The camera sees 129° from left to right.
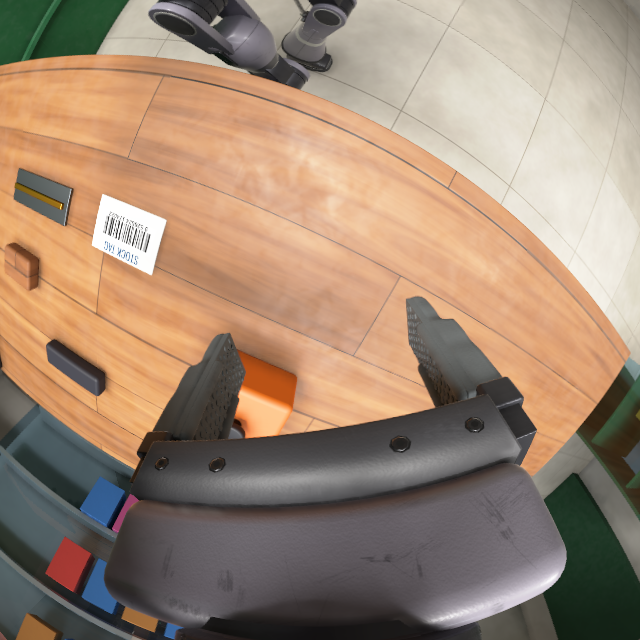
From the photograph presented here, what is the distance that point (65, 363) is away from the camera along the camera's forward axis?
419 millimetres

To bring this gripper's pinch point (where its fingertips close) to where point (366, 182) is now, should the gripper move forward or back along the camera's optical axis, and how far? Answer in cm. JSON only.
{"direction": "forward", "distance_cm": 17.9}

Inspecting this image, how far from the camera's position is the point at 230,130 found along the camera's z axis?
1.002ft

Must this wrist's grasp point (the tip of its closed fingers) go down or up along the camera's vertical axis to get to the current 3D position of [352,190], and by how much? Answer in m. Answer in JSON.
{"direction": "up", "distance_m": 0.175}

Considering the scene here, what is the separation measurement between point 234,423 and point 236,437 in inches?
0.78

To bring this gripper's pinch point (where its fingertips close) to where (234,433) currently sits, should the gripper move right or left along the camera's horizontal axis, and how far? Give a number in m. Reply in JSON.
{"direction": "left", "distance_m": 0.113}

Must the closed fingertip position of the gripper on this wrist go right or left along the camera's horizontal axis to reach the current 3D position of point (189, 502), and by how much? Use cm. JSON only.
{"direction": "left", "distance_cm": 3.0}

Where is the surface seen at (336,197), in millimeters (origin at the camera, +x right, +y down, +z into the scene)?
(21, -156, 341)

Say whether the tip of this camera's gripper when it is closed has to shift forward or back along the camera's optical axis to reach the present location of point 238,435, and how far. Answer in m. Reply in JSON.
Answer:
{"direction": "forward", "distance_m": 0.192}

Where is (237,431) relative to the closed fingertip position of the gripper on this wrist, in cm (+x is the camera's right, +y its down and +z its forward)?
(-10.8, 13.6, 18.9)

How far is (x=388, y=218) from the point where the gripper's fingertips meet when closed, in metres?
0.258

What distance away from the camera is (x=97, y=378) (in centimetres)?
43.4

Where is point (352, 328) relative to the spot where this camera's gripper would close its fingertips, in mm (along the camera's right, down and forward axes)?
(47, 3, 257)

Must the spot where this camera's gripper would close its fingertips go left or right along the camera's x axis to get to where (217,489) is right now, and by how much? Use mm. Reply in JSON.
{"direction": "left", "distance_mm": 23}

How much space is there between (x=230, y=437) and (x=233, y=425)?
0.067 ft

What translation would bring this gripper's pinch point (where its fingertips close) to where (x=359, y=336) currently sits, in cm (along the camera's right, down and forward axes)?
(5.8, 1.4, 26.2)

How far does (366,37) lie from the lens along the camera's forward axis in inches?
30.86

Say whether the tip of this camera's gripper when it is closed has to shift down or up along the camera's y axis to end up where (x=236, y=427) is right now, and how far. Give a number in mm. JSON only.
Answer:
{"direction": "down", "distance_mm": 131}

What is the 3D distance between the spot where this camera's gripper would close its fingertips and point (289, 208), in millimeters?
251

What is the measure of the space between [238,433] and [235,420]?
27 millimetres
